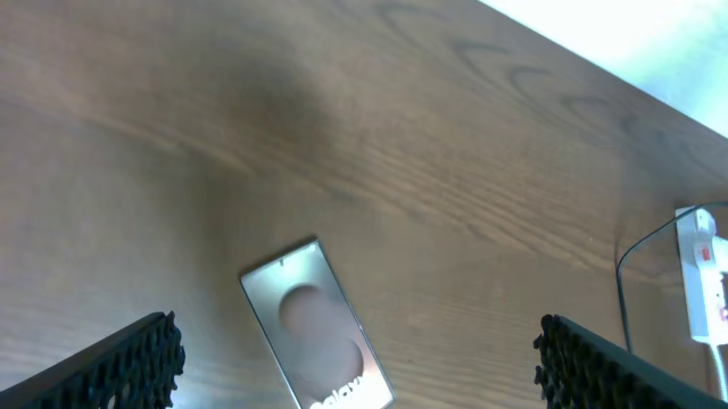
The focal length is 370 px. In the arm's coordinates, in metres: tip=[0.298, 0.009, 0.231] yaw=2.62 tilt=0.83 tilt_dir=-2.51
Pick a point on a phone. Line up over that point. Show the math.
Phone: at (330, 365)
Going straight down, the gripper lands at: (244, 318)
Offset right in the picture ≈ 0.074 m
Offset up in the picture ≈ -0.039 m
Picture right, in the arm's axes = (cos(yaw), sin(yaw)) = (cos(2.62), sin(2.62)) = (-0.867, 0.498)
Picture up, in the arm's axes = (-sin(yaw), cos(yaw)) = (-0.498, -0.867)
Move = offset right * picture right + offset up * picture up = 0.074 * (-0.867, 0.498) + (-0.039) * (-0.498, -0.867) = (-0.045, 0.071) m
Goal = tip + move = (0.298, 0.009) + (-0.045, 0.071) = (0.253, 0.080) m
Distance to move = sqrt((-0.045)^2 + 0.071^2) = 0.084 m
Lined up to begin with (within 0.02 m)? 0.084 >= 0.02, so no
